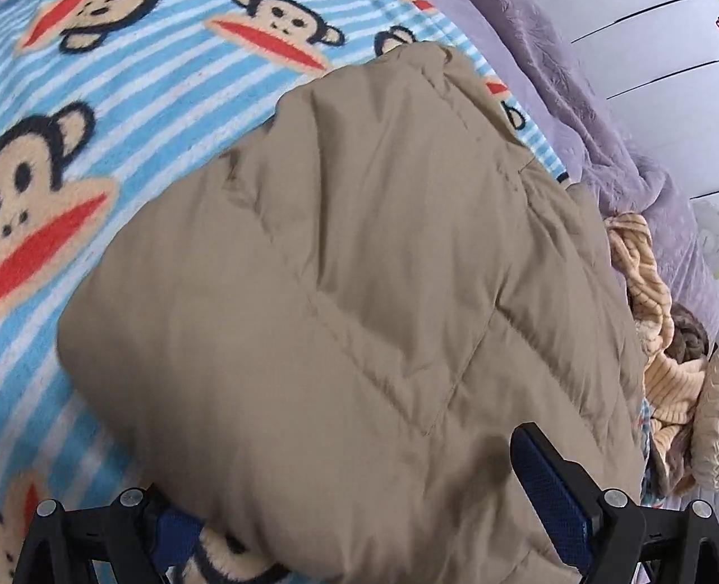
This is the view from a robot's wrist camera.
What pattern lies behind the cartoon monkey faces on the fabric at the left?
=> Blue and white stripes
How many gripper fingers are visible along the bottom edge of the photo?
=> Two gripper fingers
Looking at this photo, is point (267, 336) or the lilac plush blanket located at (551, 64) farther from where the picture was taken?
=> lilac plush blanket located at (551, 64)
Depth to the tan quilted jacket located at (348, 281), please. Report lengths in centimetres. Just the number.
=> 11.6
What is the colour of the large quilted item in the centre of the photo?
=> The large quilted item is tan.
